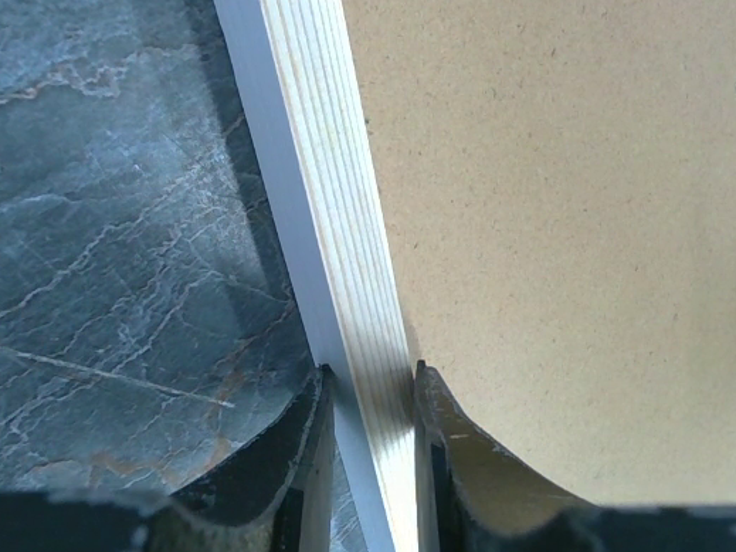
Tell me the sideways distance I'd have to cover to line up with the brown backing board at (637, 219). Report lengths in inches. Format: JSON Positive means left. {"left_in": -3.3}
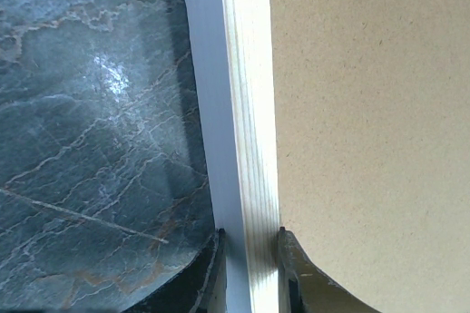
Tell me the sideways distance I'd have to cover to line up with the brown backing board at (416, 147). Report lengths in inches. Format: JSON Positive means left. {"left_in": -3.4}
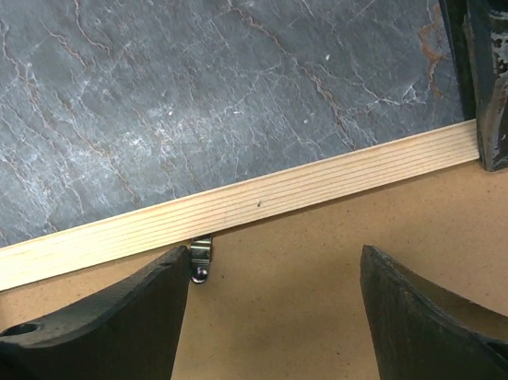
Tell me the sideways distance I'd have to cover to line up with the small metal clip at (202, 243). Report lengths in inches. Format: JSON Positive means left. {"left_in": 1.1}
